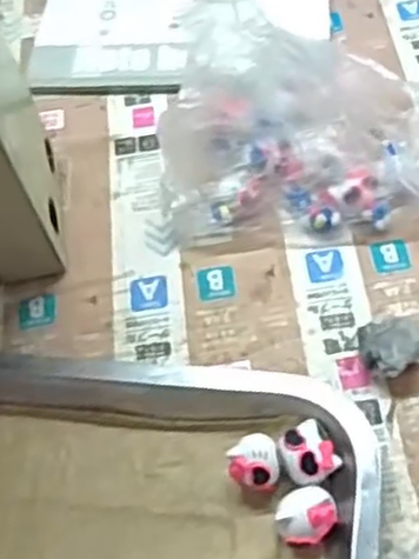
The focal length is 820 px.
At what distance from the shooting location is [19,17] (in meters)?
0.57

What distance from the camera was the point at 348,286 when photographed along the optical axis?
43.5cm

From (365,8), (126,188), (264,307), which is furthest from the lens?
(365,8)

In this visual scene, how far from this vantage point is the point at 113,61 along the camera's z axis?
1.737 ft

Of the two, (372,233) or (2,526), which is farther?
(372,233)

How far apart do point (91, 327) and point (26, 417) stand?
2.13 inches

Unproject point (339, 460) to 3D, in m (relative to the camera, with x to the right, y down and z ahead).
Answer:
(0.058, 0.080, 0.374)

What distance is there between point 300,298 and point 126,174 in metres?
0.13

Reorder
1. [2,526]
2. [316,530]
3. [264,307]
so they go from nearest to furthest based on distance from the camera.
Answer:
[316,530] < [2,526] < [264,307]

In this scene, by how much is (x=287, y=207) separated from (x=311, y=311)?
0.203 feet

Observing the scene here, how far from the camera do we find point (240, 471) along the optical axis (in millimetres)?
368

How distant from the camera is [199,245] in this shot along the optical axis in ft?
1.51

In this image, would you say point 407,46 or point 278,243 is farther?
point 407,46

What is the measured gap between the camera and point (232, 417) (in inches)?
15.65

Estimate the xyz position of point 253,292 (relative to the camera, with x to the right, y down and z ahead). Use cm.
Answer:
(2.4, 0.6, 43.9)

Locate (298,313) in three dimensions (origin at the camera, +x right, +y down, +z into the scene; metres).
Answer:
(0.046, 0.017, 0.430)

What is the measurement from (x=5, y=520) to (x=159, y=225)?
16.8 centimetres

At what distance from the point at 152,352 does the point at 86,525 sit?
86 mm

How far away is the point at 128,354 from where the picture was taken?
42.7 cm

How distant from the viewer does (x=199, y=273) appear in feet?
1.47

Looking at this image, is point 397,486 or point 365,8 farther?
point 365,8

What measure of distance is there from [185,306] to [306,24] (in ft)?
0.71

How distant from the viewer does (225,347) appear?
42.4cm
